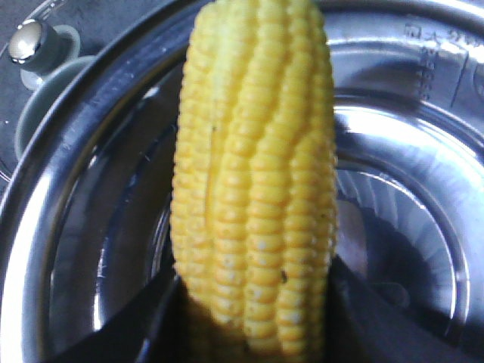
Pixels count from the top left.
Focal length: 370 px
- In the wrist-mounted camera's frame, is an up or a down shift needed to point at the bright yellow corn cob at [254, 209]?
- up
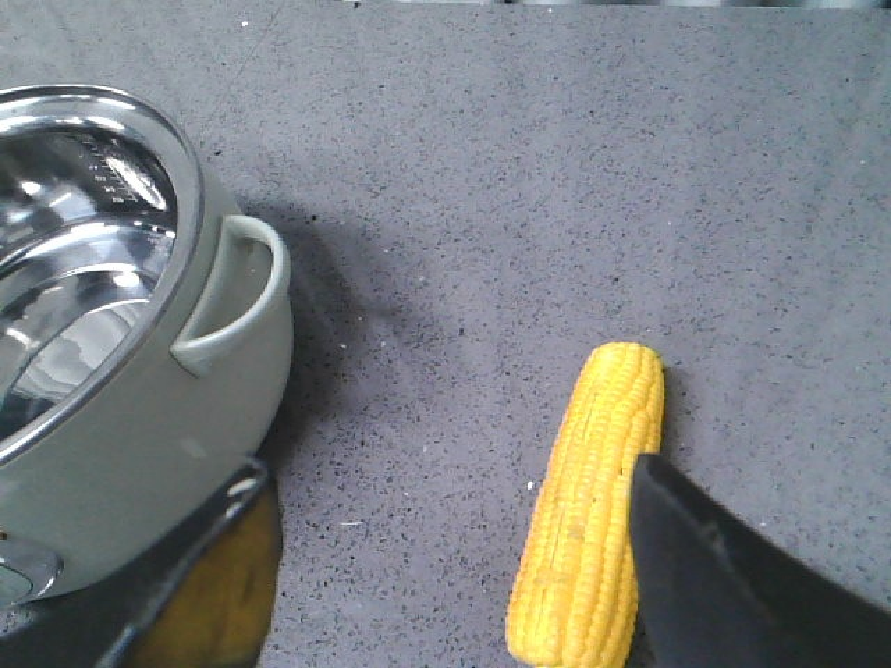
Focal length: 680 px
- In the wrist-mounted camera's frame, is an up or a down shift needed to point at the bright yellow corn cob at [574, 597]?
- down
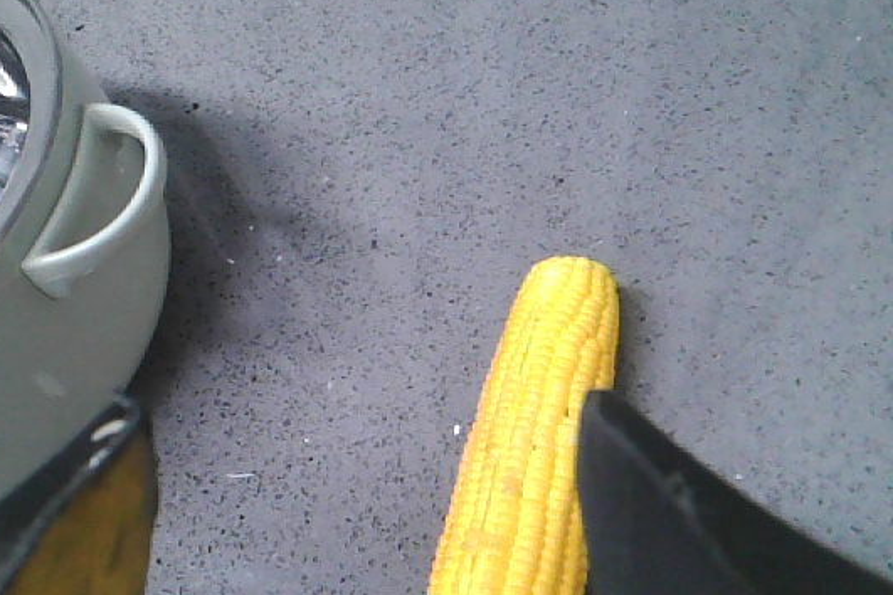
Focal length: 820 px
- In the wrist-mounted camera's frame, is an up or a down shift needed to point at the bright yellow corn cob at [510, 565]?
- down
